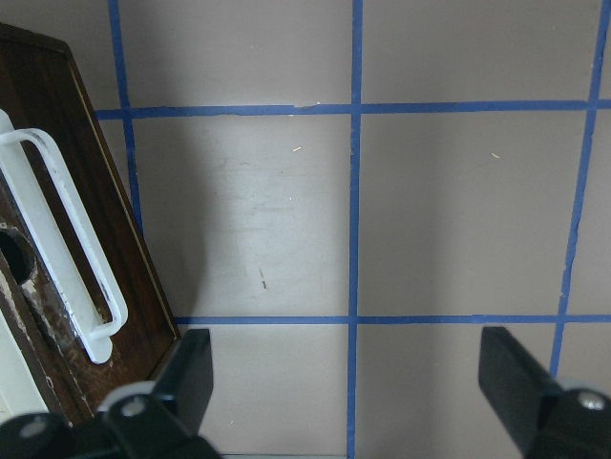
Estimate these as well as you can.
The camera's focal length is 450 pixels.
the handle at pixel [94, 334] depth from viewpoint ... 344 mm
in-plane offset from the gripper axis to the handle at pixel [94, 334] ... 184 mm left, 80 mm down
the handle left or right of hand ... left
